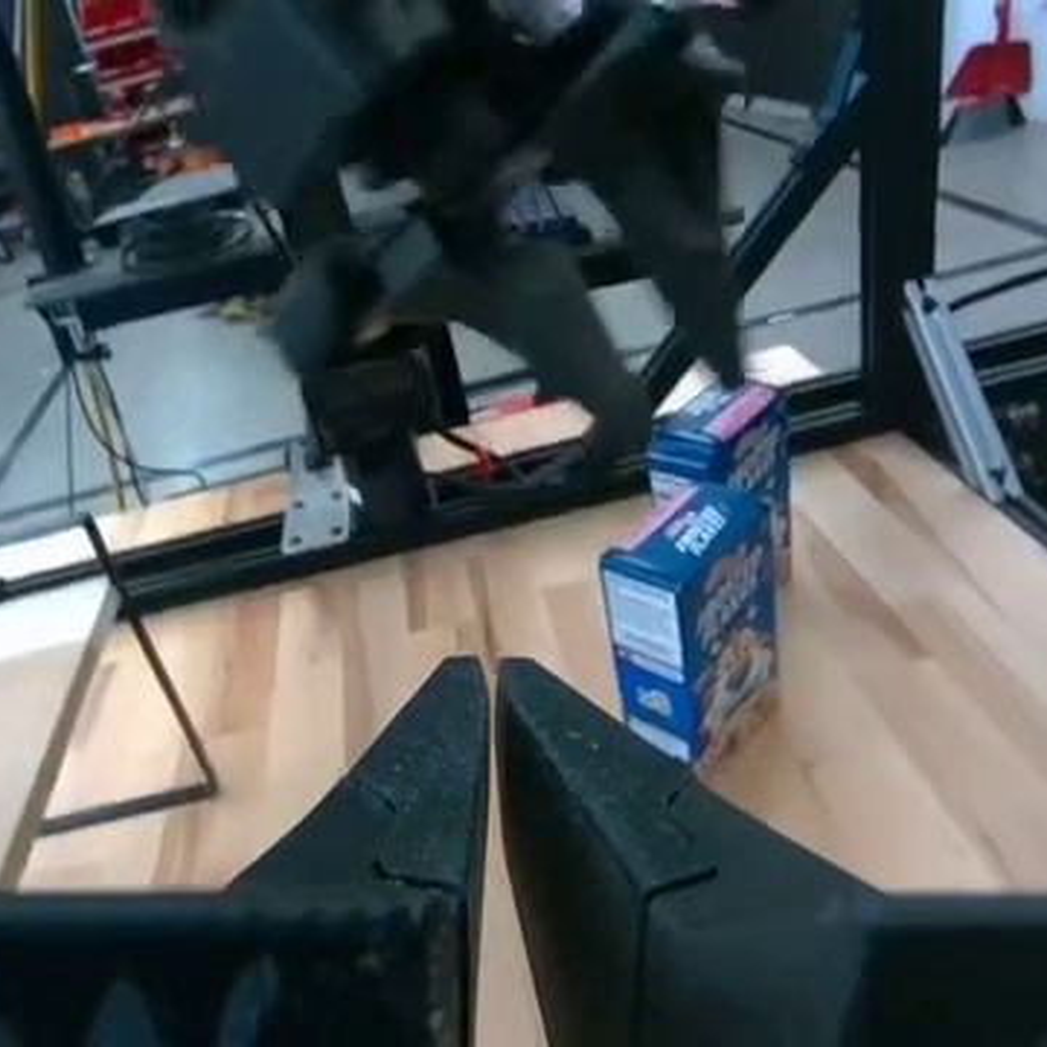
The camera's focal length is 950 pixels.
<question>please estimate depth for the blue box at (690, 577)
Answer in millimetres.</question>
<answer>388 mm.</answer>
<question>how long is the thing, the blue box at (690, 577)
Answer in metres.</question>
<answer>0.129 m.</answer>
